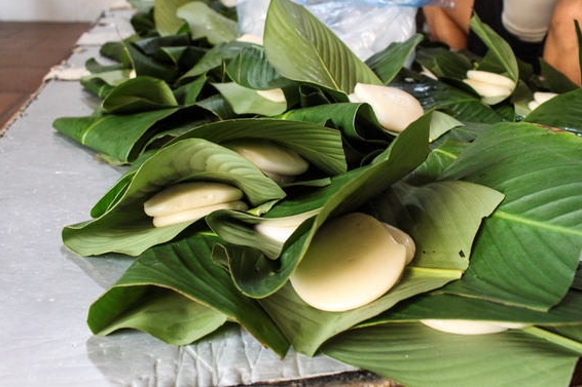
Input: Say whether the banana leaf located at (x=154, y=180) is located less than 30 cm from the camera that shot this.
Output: no
